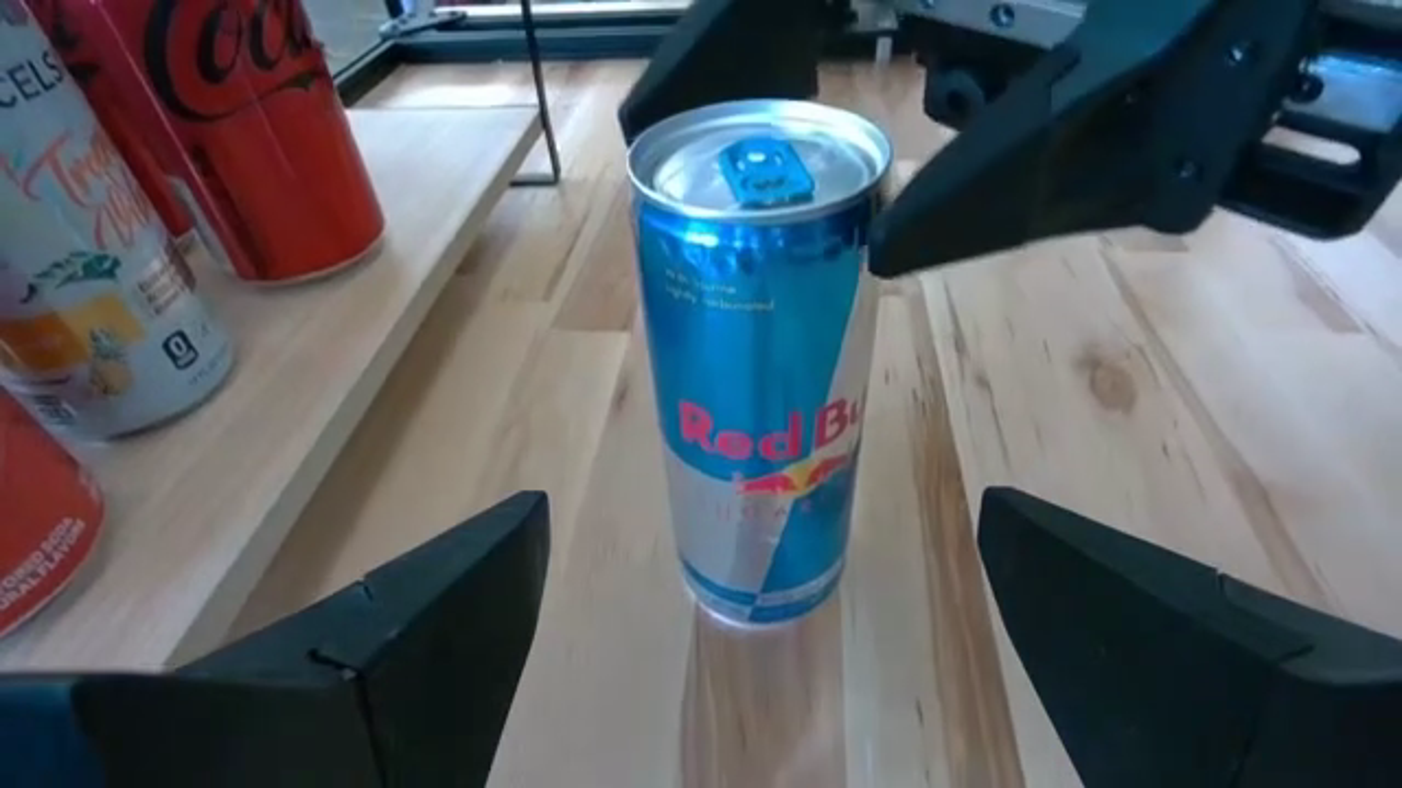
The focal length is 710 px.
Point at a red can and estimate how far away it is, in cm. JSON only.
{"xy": [226, 53], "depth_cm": 22.0}
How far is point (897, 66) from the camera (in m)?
0.55
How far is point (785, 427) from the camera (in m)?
0.15
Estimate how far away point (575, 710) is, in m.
0.20
